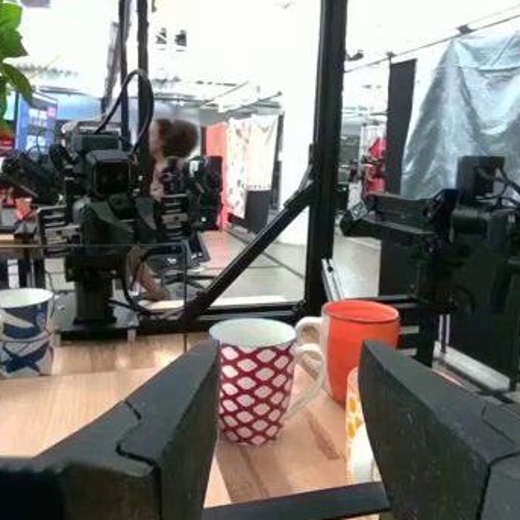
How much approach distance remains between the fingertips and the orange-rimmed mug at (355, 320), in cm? 38 cm
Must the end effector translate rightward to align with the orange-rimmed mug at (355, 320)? yep
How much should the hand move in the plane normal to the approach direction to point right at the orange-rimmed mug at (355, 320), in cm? 10 cm to the right, then 17 cm down
